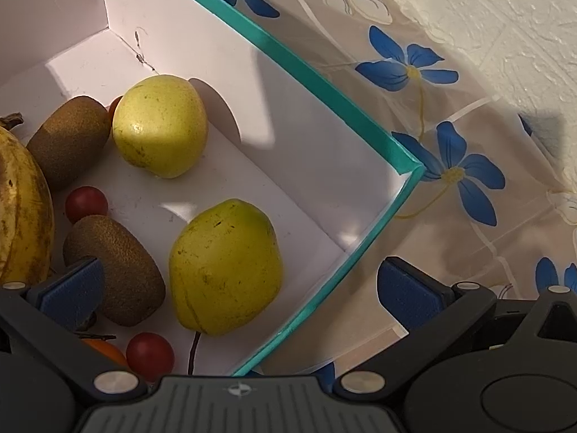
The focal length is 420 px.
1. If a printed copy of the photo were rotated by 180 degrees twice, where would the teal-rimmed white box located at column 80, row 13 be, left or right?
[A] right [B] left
[B]
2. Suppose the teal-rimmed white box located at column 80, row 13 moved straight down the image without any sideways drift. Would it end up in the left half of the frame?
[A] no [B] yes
[B]
